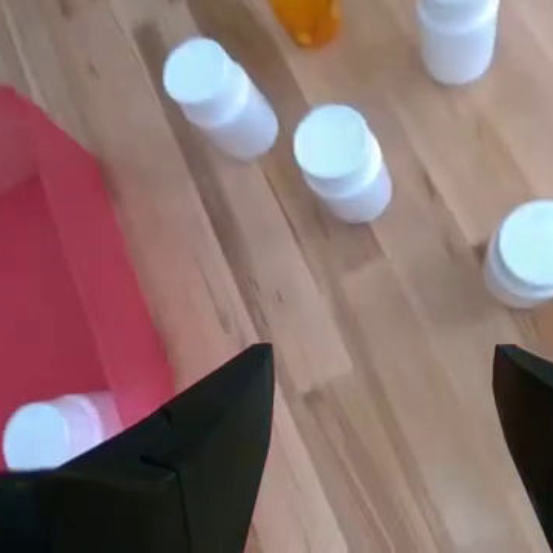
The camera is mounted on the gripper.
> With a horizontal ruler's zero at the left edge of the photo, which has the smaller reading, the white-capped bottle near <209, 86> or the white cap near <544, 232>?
the white-capped bottle
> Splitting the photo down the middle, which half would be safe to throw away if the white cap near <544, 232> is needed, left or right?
left
